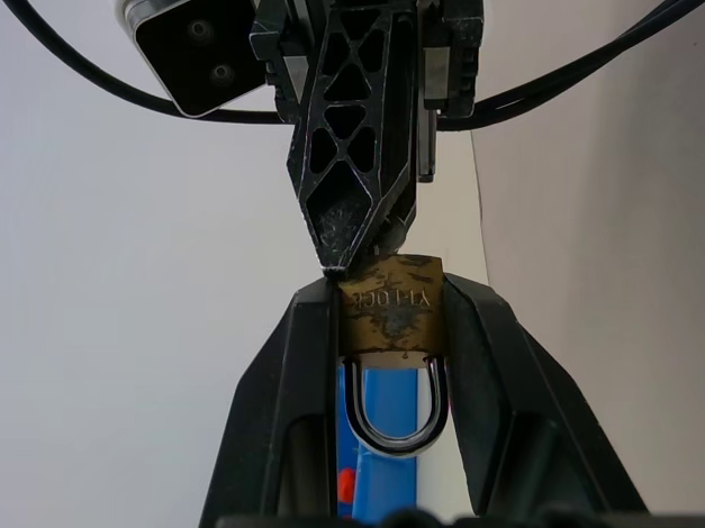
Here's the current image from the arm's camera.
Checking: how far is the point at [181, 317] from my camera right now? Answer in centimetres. 69.4 centimetres.
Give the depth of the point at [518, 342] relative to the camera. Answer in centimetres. 6.9 centimetres.
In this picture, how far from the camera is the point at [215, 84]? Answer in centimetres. 16.7 centimetres.
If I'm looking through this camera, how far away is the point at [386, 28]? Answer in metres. 0.100 metres.
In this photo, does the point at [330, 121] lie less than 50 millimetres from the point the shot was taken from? No.
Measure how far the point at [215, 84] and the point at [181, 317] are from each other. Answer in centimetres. 59.0 centimetres.
